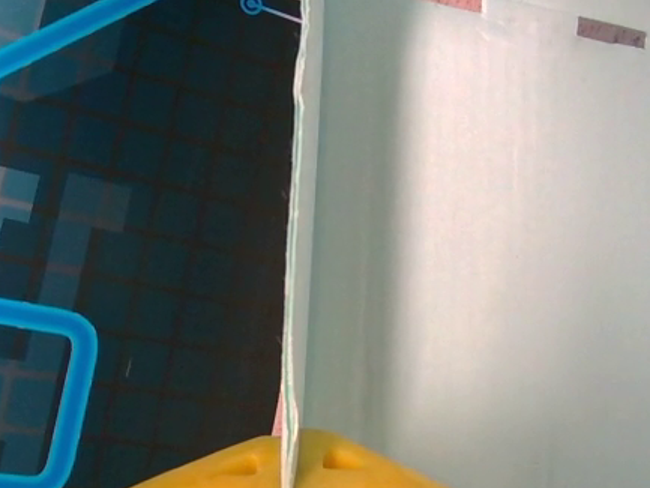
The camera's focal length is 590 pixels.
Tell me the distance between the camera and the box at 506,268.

12.2 cm

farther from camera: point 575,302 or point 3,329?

point 3,329

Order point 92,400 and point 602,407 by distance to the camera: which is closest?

point 602,407

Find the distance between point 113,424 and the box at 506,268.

36.1 cm

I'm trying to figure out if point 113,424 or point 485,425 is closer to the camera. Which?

point 485,425

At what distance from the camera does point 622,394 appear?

12.1 cm

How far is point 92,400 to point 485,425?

35.4 cm

